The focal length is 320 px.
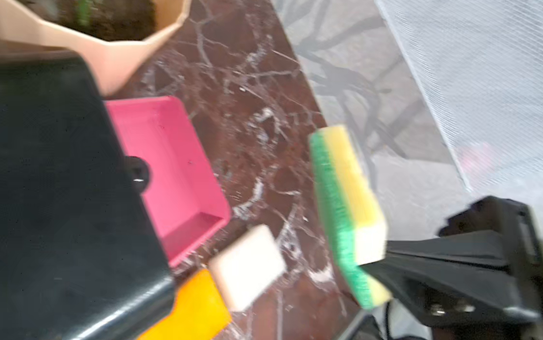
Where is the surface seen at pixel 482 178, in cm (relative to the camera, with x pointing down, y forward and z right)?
(1.2, 61.7, 33.6)

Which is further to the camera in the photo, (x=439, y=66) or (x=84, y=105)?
(x=439, y=66)

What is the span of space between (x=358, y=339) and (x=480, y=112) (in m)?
0.668

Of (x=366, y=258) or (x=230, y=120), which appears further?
(x=230, y=120)

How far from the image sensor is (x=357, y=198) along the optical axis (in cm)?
18.4

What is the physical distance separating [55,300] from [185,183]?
0.276 m

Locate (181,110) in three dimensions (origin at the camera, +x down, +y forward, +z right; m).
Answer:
(-0.073, 0.408, -0.119)

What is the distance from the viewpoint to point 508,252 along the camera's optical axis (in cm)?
22.4

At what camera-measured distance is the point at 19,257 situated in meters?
0.145

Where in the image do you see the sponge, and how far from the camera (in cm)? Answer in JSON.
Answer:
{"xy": [345, 205], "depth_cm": 18.4}

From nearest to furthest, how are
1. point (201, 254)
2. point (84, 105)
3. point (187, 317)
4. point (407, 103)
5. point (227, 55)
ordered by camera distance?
point (84, 105) < point (187, 317) < point (201, 254) < point (227, 55) < point (407, 103)

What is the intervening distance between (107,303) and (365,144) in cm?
71.5

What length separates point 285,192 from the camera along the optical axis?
595mm

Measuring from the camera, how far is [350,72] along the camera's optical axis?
0.786 m

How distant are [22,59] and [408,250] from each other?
0.265m

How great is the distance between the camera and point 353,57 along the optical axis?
0.774m

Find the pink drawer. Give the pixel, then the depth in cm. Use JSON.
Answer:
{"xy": [170, 170], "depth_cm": 41.5}

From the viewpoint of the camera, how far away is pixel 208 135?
509mm

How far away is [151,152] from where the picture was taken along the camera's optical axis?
1.316 ft
